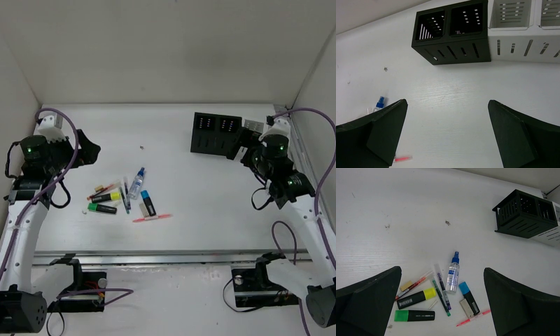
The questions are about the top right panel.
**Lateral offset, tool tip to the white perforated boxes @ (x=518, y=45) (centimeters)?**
15.5 centimeters to the right, more or less.

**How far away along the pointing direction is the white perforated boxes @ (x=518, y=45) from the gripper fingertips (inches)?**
7.0 inches forward.

